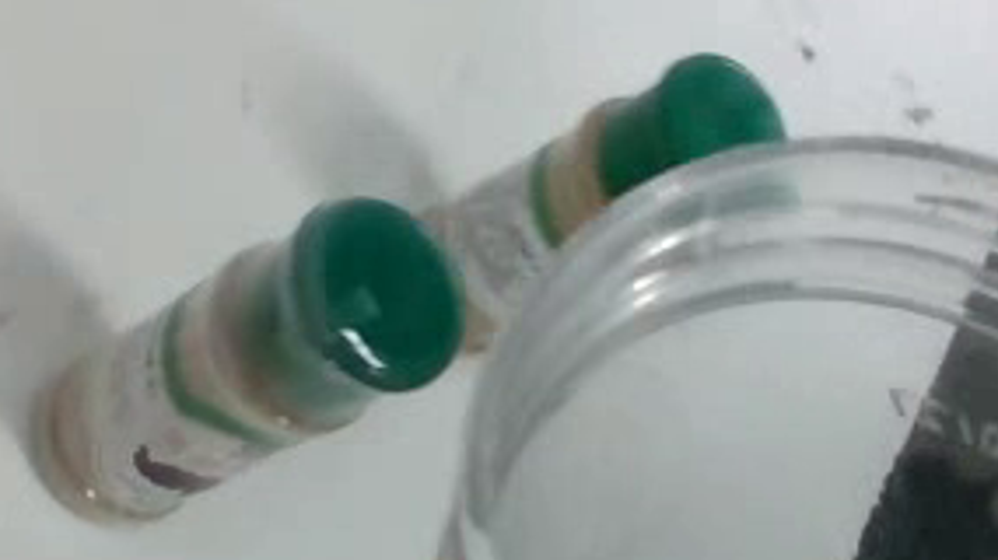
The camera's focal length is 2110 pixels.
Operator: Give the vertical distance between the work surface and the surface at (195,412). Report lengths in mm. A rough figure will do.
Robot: 56 millimetres
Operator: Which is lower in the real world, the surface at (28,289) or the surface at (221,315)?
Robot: the surface at (28,289)
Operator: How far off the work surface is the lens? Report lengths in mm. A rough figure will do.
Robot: 390 millimetres
